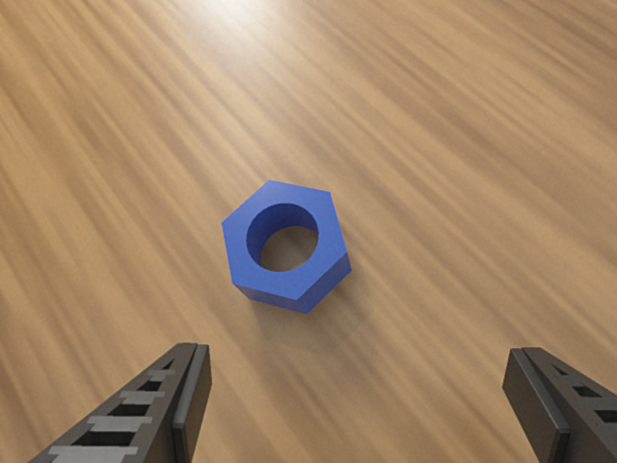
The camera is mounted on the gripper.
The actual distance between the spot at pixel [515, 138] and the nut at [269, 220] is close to 3.2in.
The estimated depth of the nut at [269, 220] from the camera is 5.9in.
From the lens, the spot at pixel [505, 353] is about 5.3in away.
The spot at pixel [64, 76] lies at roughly 7.8in from the camera.
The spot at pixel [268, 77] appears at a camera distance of 7.1in.
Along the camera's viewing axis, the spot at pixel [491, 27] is 6.9in out.
